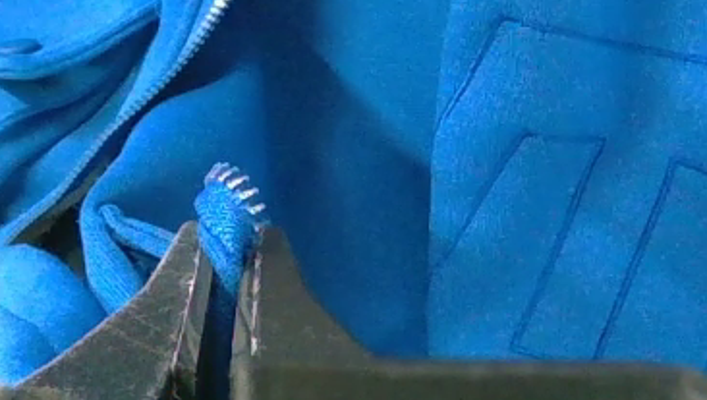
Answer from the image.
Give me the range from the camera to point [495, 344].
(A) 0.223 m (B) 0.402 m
A
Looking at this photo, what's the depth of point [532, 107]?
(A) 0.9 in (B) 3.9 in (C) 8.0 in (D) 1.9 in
C
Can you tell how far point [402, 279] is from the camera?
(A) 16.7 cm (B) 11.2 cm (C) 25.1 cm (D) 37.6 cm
C
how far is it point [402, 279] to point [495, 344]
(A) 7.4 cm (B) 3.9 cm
B
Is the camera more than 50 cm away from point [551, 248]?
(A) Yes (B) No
B
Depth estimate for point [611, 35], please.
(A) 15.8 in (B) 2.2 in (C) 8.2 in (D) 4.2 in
C
